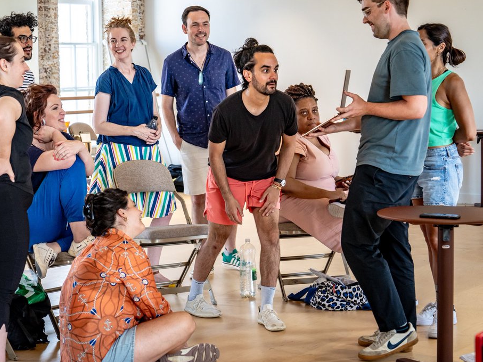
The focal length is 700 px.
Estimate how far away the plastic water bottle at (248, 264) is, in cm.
448.8
